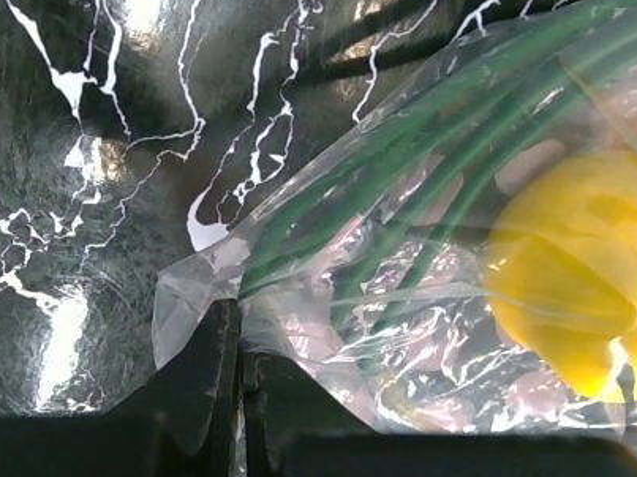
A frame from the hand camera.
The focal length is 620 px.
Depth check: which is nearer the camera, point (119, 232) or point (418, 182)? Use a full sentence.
For point (119, 232) versus point (418, 182), closer to the camera is point (119, 232).
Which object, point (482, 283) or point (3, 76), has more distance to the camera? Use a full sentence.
Comparing point (3, 76) and point (482, 283), the more distant object is point (482, 283).
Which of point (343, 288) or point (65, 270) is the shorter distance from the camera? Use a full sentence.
Between point (343, 288) and point (65, 270), the one closer to the camera is point (65, 270).
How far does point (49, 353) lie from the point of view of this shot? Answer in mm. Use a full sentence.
As far as I can tell, point (49, 353) is 194 mm from the camera.
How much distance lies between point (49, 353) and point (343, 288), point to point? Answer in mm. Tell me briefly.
Straight-line distance, point (49, 353) to point (343, 288): 100 mm.
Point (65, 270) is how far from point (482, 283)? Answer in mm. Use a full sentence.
The Euclidean distance from point (482, 283) to point (65, 270) measures 140 mm.
